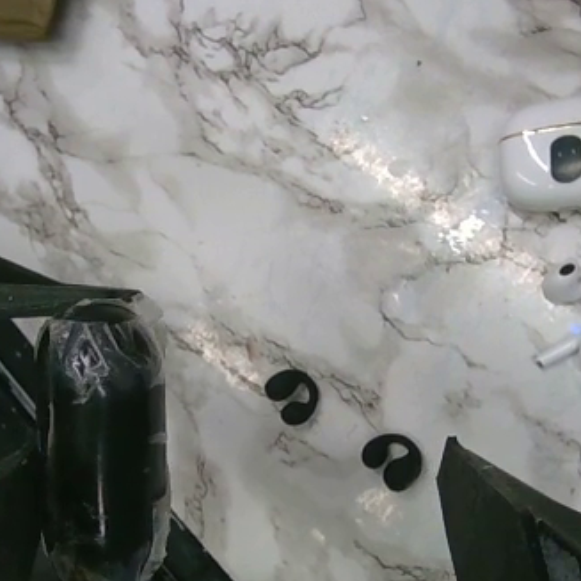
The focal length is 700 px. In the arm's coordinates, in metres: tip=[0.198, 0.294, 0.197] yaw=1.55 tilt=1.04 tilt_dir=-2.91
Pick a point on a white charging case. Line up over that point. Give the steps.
White charging case: at (571, 151)
Where the gripper would land: (414, 458)
Offset right in the picture ≈ 0.072 m
Offset up in the picture ≈ 0.120 m
Picture right, in the arm's axes = (cos(yaw), sin(yaw)) = (cos(1.55), sin(1.55)) = (0.021, 1.000)
Picture up, in the arm's axes = (-sin(yaw), cos(yaw)) = (-1.000, 0.021)
Move = offset right · picture right + offset up · picture up = 0.072 · (0.021, 1.000) + 0.120 · (-1.000, 0.021) = (-0.118, 0.075) m
New position = tip + move = (0.198, 0.294) + (-0.118, 0.075) = (0.080, 0.369) m
Distance to move = √((-0.118)² + 0.075²) = 0.140 m
Lined up already (within 0.02 m)? 0.140 ≥ 0.02, so no
